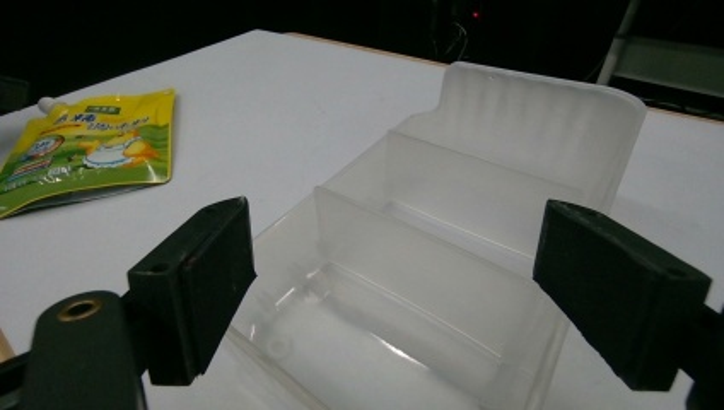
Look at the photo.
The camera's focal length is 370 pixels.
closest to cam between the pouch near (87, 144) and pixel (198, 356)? pixel (198, 356)
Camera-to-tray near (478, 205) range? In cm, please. 24.3cm
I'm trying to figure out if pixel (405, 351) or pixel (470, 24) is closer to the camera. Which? pixel (405, 351)
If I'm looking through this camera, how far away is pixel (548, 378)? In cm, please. 9.6cm
